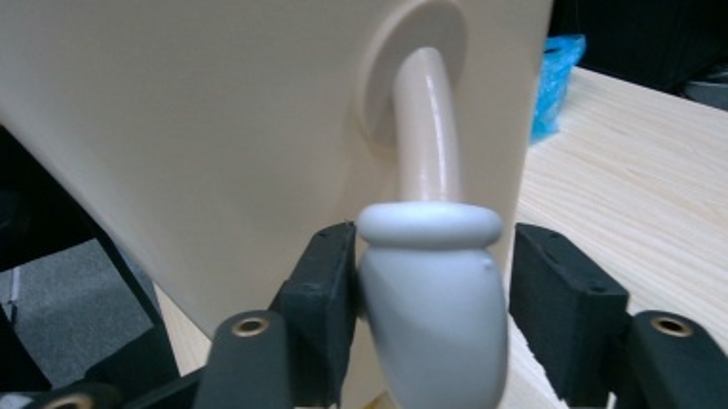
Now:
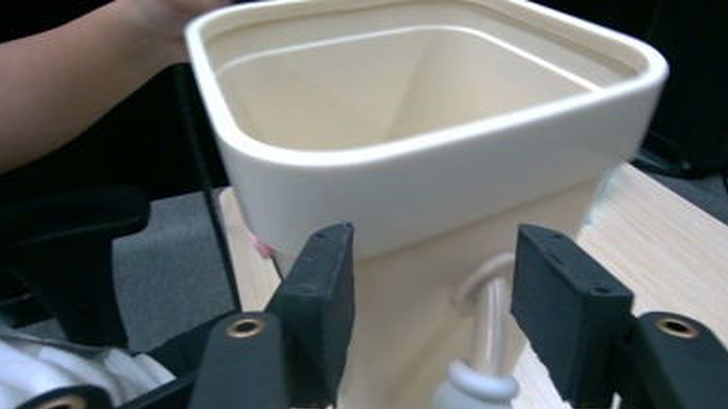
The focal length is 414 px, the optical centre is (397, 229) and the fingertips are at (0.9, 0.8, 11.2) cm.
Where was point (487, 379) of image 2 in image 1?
[440, 208]
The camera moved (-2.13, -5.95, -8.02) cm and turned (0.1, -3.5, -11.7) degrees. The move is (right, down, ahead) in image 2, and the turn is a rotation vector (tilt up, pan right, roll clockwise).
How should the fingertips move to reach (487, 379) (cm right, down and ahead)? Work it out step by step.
Match in image 1: (440, 208)
Lens distortion: small
Corrected for the turn = (440, 208) rotated by (-0.1, 3.5, 11.7) degrees = (469, 220)
Parallax in y = 220 - 379 = -159 px
Pixels from centre = 220 - 229 = -9 px
Depth = (focal length * move down - pixels from centre * move ahead) / parallax = (414 * (-5.95) - (-9) * (-8.02)) / (-159) = (-2463.3 - 72.18) / (-159) = -2535.48 / (-159) = 15.9 cm
Right of the camera = (x - centre x) * depth / focal length = (487 - 397) * 15.9 / 414 = 3.5 cm
Down from the camera = (y - centre y) * depth / focal length = (379 - 229) * 15.9 / 414 = 5.8 cm
From the fingertips = (right, down, depth) - fingertips = (3.5, 5.8, 15.9) - (0.9, 0.8, 11.2) = (2.6, 5.0, 4.7) cm
If I closed now, would that point be between the fingertips? no
